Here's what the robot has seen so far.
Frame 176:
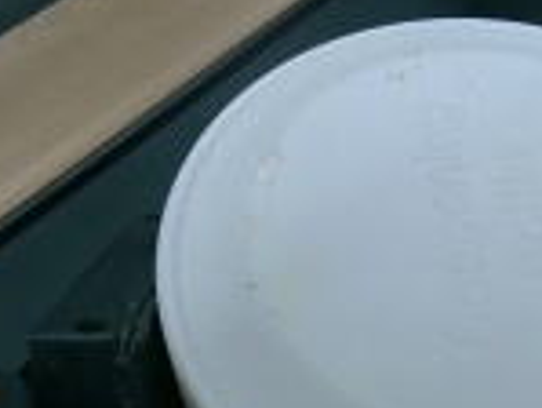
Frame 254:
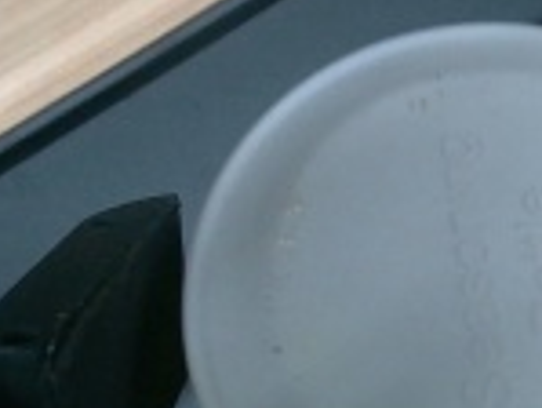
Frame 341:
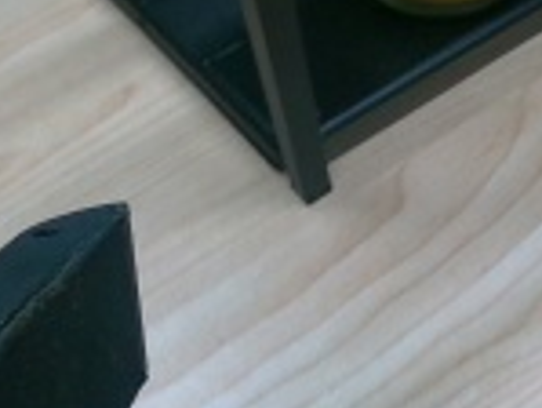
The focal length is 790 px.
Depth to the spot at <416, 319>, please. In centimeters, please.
20.9
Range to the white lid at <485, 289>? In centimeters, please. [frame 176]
7.6
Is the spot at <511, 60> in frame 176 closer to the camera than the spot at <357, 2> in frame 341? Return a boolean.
True
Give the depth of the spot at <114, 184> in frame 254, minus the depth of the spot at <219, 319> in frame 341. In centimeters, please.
4.9
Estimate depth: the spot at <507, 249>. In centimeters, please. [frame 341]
21.8
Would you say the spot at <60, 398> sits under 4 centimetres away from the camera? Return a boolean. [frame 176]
False
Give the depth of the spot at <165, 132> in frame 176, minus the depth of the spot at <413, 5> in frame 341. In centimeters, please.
11.4
